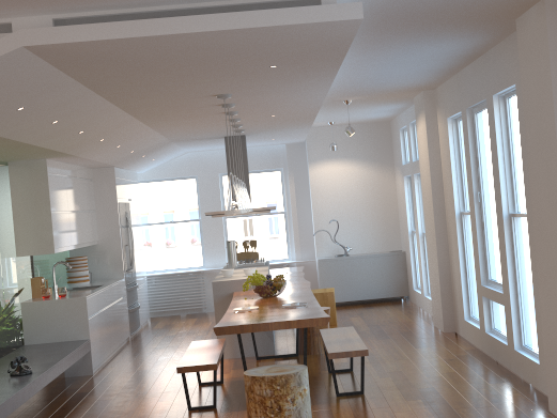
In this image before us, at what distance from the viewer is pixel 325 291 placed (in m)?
12.4

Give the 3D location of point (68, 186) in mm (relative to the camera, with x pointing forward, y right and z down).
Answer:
(10810, -2370, -254)

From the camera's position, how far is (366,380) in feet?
26.9

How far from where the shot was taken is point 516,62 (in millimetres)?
6999

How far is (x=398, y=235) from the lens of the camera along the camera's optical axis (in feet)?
47.3

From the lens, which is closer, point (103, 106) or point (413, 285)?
point (103, 106)

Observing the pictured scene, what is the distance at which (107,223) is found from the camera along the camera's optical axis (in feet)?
40.5

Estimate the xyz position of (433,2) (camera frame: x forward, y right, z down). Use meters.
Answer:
(5.66, 0.93, -1.24)

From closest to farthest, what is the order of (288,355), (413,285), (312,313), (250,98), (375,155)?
(312,313) < (250,98) < (288,355) < (413,285) < (375,155)

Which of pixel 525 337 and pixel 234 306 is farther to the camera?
pixel 234 306

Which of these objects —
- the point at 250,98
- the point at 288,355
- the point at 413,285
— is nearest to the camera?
the point at 250,98

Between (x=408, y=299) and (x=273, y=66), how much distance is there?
822 centimetres

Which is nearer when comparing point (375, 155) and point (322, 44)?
point (322, 44)

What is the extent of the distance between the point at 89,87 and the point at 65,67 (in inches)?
36.0

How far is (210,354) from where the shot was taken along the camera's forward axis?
7949 millimetres

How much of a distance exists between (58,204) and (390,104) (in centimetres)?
423

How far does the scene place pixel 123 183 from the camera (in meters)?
13.0

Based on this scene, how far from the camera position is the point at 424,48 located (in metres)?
7.44

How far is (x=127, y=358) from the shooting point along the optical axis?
424 inches

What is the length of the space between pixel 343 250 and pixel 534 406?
25.8ft

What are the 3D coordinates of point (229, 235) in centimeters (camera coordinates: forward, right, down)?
(1505, -78, 42)

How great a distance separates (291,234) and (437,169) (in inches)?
189

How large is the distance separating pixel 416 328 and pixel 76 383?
3958 millimetres
